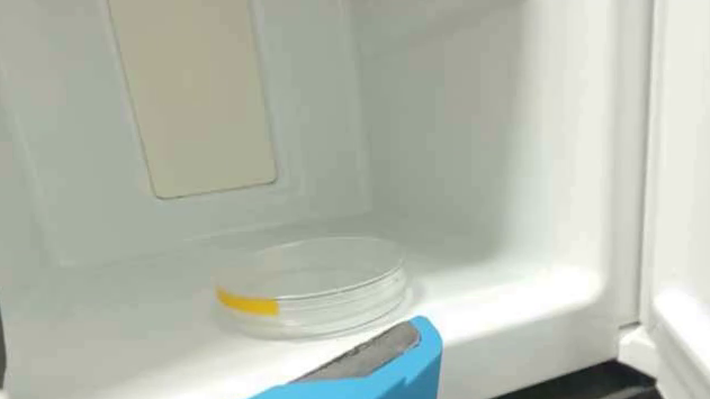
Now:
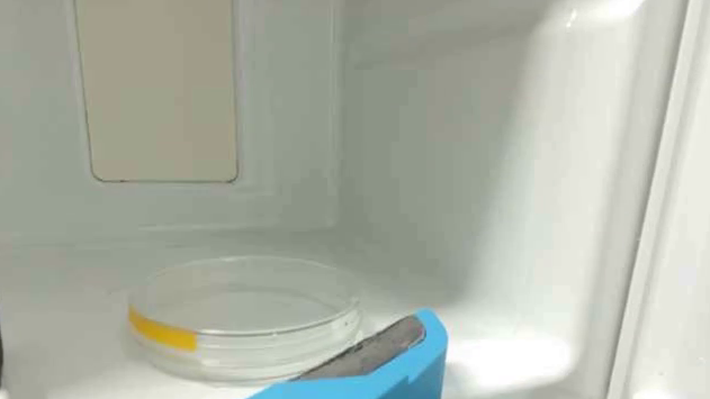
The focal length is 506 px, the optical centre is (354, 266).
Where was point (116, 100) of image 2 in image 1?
[164, 124]
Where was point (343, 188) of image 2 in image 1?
[376, 173]
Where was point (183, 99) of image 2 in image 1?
[222, 114]
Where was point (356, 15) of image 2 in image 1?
[366, 11]
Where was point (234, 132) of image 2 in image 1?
[270, 136]
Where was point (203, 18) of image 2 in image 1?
[229, 38]
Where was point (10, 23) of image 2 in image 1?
[65, 69]
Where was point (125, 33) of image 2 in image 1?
[164, 63]
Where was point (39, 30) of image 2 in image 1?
[91, 73]
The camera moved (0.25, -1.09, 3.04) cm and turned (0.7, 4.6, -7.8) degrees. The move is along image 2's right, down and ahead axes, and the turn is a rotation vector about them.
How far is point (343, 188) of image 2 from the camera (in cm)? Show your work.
Same point in image 1: (376, 173)
Lens distortion: small
Without the rotation = (376, 173) rotated by (-0.7, -4.6, 7.8) degrees = (347, 181)
Shift in y = 181 - 188 = -7 px, too small to triangulate
Estimated depth ~ 39.7 cm
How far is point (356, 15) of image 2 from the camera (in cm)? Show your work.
Same point in image 1: (366, 11)
Lens distortion: small
Without the rotation = (366, 11) rotated by (-0.7, -4.6, 7.8) degrees = (359, 20)
Shift in y = 20 - 15 = 5 px, too small to triangulate
Estimated depth ~ 35.1 cm
